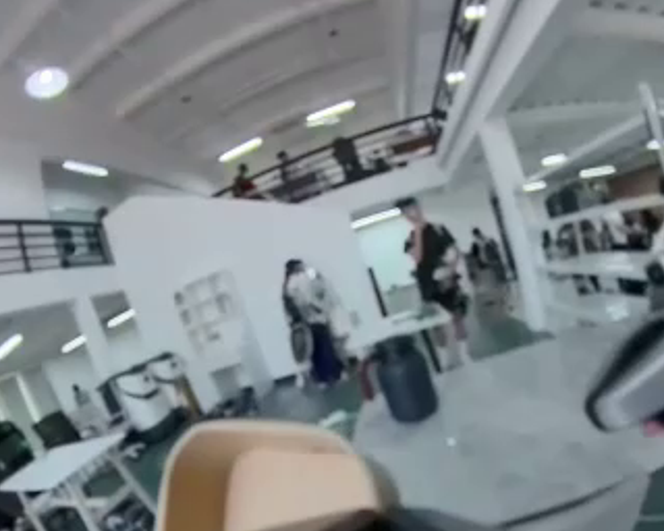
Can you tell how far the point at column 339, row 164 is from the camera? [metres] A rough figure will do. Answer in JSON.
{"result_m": 6.17}
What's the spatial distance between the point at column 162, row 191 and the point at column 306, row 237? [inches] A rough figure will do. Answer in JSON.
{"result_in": 204}
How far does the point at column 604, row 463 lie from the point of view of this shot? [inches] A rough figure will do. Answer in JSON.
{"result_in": 12}
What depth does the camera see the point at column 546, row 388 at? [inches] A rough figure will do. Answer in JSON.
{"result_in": 24}
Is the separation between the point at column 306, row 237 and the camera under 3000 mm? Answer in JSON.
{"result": false}
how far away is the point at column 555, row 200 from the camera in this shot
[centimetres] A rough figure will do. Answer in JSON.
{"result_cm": 240}
